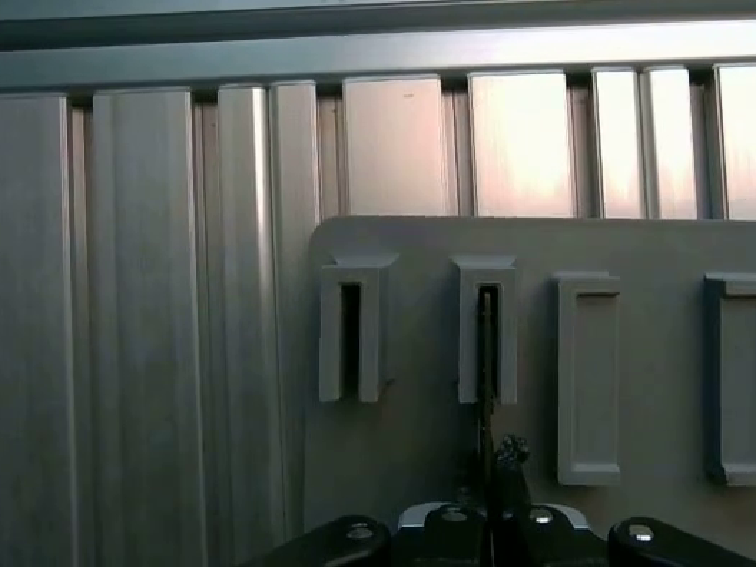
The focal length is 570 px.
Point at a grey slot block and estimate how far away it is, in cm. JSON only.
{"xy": [589, 327], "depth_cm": 16.4}
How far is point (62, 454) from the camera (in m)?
0.173
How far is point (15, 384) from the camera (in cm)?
17.4
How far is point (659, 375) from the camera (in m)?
0.170
